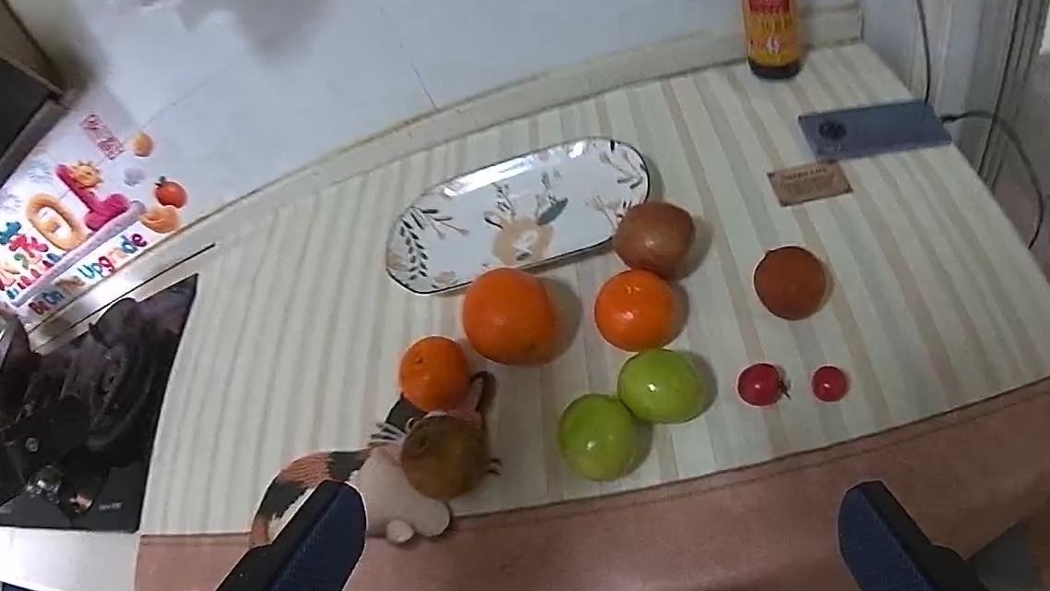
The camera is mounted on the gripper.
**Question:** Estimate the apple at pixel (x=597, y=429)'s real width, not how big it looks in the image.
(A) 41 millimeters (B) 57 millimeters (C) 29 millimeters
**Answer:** (B)

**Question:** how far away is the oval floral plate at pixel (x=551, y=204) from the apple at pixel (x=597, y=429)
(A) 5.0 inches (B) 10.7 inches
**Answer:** (B)

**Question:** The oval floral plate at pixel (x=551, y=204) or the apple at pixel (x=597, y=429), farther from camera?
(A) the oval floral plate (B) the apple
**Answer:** (A)

